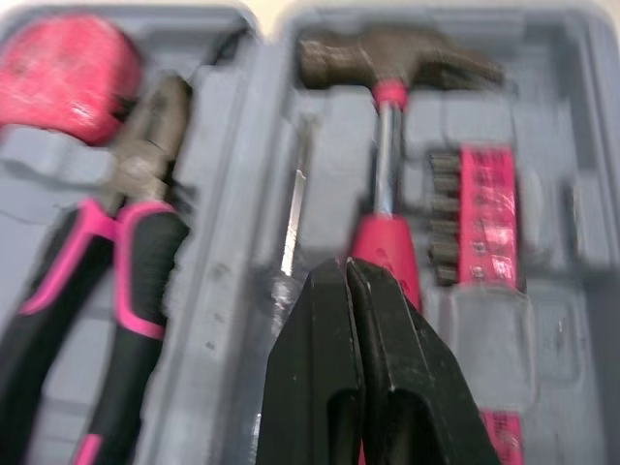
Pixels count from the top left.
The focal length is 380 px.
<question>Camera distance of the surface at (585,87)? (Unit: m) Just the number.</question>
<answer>0.128</answer>
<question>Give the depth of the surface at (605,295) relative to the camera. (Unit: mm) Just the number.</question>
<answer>107</answer>
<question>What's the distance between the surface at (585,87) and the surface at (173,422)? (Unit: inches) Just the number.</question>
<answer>6.5</answer>
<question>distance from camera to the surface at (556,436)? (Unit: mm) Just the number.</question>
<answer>103</answer>
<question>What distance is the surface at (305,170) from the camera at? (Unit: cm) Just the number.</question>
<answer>12.9</answer>
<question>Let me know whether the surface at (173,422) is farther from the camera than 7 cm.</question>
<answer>Yes.</answer>
